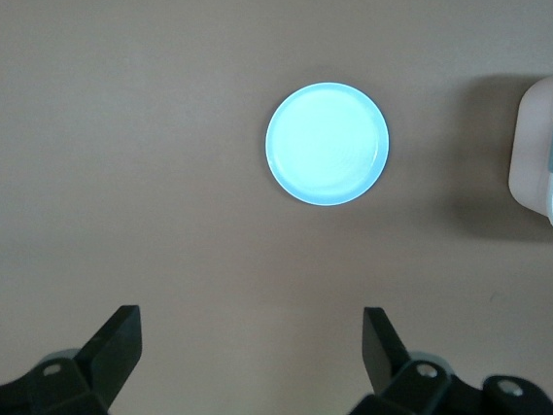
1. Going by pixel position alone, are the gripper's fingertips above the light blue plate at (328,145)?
no
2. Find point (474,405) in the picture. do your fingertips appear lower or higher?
higher
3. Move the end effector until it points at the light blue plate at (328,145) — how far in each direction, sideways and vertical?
right: 93mm, up: 88mm
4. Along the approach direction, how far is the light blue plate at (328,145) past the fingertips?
roughly 429mm
